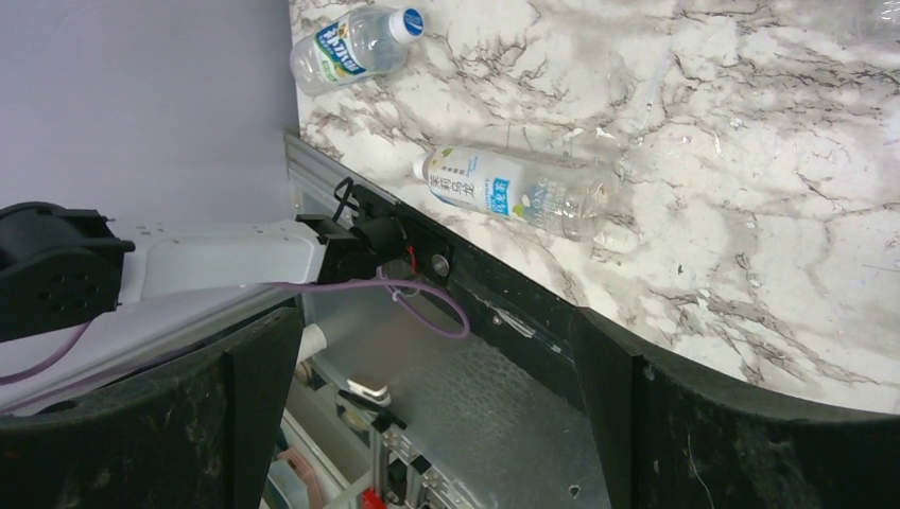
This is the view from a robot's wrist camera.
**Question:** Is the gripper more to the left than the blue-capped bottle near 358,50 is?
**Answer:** no

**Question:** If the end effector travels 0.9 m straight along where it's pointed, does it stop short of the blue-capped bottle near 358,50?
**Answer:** no

